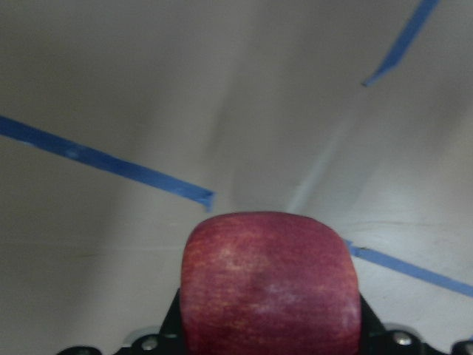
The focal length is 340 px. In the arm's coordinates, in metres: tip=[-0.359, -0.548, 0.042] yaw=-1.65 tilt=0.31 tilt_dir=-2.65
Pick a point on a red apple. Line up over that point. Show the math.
Red apple: at (270, 285)
Where the gripper would land: (245, 246)
Offset right in the picture: about -0.005 m (measured in the arm's xy plane; from this camera angle, the point appears right of the landing spot)
Offset up in the picture: about 0.031 m (measured in the arm's xy plane; from this camera angle, the point appears below the landing spot)
Picture right, in the arm's axes = (cos(yaw), sin(yaw)) = (cos(-1.65), sin(-1.65)) = (-0.079, -0.997)
Picture up, in the arm's axes = (-sin(yaw), cos(yaw)) = (0.997, -0.079)
Move = offset right * picture right + offset up * picture up = -0.005 * (-0.079, -0.997) + 0.031 * (0.997, -0.079) = (0.031, 0.003) m
New position = tip + move = (-0.359, -0.548) + (0.031, 0.003) = (-0.328, -0.545) m
Length of the move = sqrt(0.031^2 + 0.003^2) = 0.031 m
Lined up before moving (within 0.02 m)? 0.031 >= 0.02, so no
